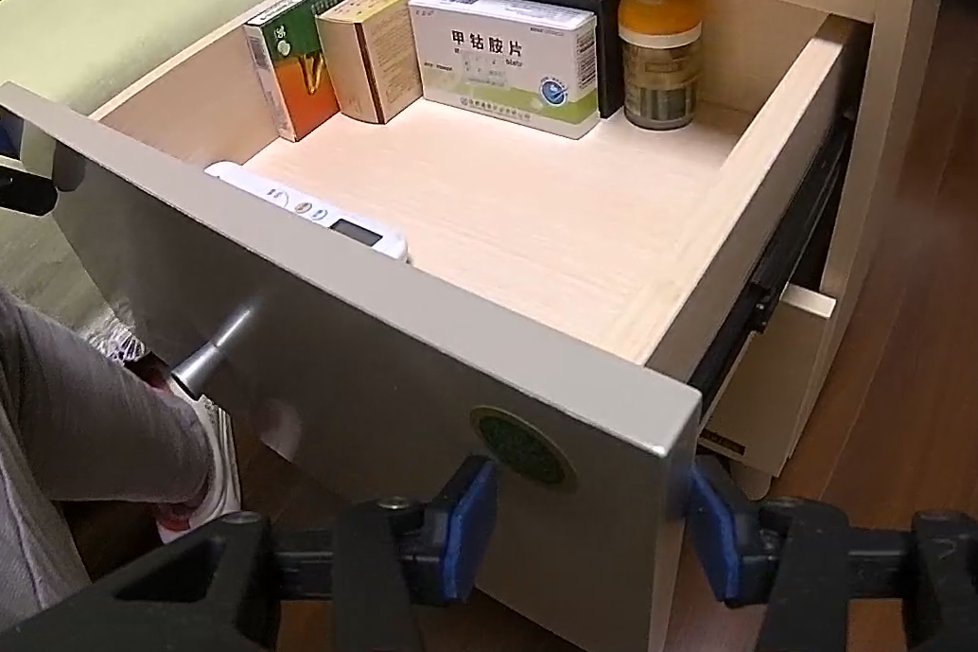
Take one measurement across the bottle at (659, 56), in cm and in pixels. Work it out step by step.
Real size ≈ 4.3 cm
Opposite edges: (623, 56), (701, 56)
Size in pixels = 701 - 623 = 78 px
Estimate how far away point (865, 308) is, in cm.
76.2
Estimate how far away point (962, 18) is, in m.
1.292
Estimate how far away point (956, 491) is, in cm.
60.0
